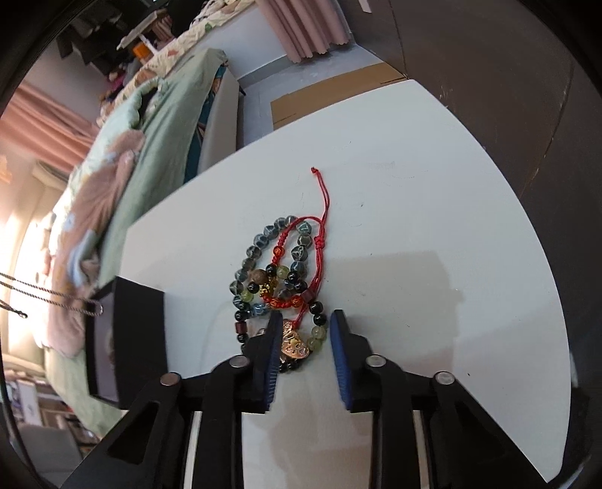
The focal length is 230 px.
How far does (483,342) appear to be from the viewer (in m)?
0.090

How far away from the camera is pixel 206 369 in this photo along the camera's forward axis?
0.156 meters

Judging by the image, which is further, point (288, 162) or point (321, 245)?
point (288, 162)

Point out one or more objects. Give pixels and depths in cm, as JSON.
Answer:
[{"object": "tray", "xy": [124, 339], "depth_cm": 14.3}, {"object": "tabletop", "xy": [433, 211], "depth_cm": 12.5}]

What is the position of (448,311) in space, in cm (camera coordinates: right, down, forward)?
(7.7, 2.8, 10.5)

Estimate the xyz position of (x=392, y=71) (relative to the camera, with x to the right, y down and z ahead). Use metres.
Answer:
(0.431, -0.925, 0.797)

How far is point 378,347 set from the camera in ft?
0.379

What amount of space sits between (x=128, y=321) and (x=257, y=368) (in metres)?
0.158

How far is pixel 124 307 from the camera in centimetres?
15.4

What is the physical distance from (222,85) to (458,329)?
50.96 inches

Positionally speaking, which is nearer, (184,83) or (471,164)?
(471,164)

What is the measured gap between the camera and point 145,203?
1.183 ft

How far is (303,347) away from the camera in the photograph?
12.9 cm

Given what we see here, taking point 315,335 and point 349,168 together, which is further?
point 349,168

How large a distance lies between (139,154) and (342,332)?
648 millimetres

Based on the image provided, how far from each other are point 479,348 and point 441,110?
7.13 inches

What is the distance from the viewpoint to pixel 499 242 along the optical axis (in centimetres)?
10.0

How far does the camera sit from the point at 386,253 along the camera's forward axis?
13.0cm
